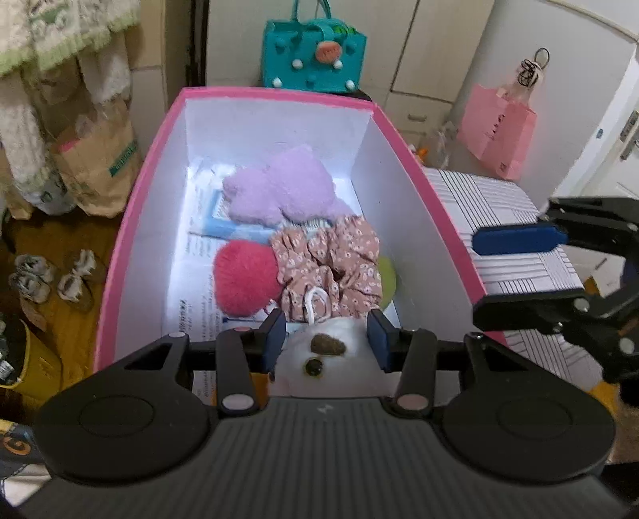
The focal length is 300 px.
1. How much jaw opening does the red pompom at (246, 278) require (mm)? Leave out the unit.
50
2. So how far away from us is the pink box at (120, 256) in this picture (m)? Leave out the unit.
0.128
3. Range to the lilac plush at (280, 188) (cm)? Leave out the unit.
26.4
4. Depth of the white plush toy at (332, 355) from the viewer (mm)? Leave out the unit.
132
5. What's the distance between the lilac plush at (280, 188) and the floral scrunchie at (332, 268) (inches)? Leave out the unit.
3.6
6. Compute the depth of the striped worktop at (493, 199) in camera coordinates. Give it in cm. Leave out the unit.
43.9
